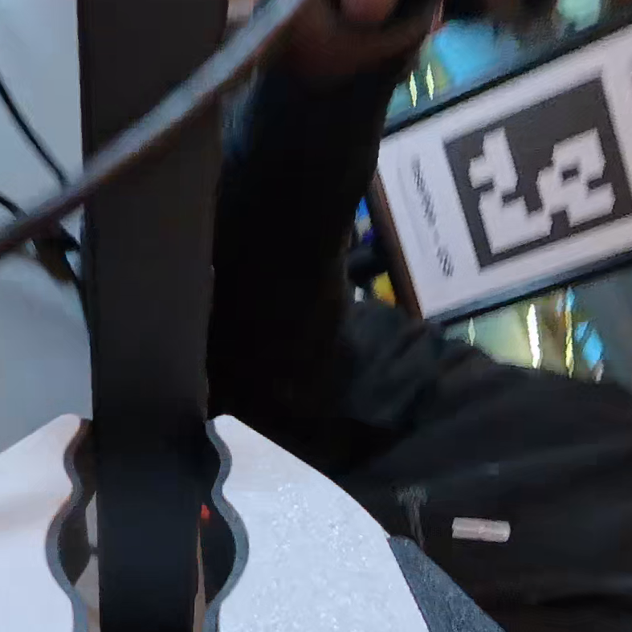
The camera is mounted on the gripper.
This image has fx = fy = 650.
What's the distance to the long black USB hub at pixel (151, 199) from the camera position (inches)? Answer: 4.3 in
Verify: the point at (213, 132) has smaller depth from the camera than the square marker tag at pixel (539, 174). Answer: yes
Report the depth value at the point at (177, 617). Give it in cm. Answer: 12.8 cm
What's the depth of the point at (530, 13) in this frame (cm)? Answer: 24.5 cm
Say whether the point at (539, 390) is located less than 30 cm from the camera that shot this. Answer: no
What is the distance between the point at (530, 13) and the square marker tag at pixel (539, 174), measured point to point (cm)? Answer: 59.0 cm
